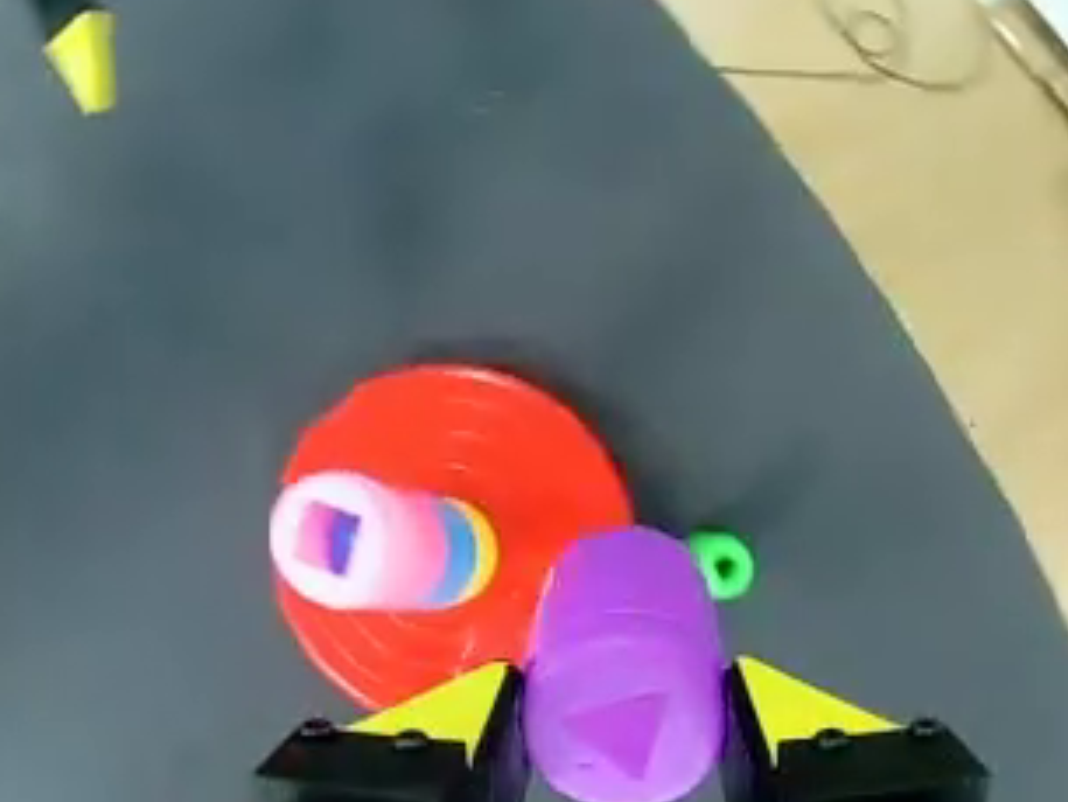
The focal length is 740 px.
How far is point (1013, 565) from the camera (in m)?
0.358
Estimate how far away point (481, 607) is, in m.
0.310
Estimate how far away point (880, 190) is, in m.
1.174
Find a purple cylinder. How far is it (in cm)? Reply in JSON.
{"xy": [625, 709], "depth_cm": 10.2}
